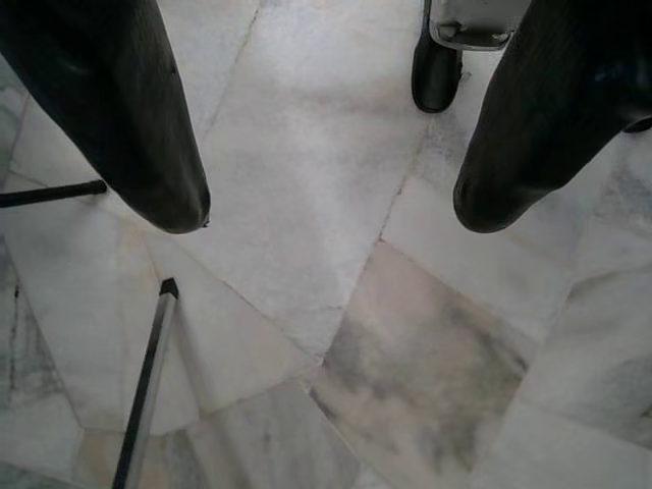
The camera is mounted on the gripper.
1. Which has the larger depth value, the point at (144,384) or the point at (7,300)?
The point at (7,300)
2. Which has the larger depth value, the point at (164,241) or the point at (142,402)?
The point at (164,241)
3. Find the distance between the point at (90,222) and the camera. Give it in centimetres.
70 cm
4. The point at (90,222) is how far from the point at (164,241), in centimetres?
14 cm
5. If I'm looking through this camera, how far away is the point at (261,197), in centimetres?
66 cm
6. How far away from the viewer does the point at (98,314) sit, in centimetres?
71 cm
